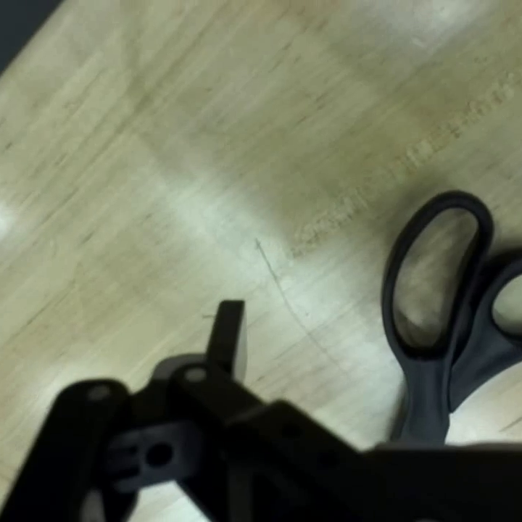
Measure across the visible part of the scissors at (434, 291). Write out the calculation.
Real size ~ 6.3 cm
Endpoints: (394, 244), (502, 371)
Apparent size = sqrt((502 - 394)**2 + (371 - 244)**2) = 167 px
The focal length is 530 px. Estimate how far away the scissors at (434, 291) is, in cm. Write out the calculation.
Depth = focal length * real size / apparent size = 530 * 6.3 / 167 = 20.0 cm
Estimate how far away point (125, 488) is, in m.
0.106
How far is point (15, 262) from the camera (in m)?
0.223
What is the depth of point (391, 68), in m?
0.178
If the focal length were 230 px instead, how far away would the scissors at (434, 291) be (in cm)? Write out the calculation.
Depth = focal length * real size / apparent size = 230 * 6.3 / 167 = 8.7 cm
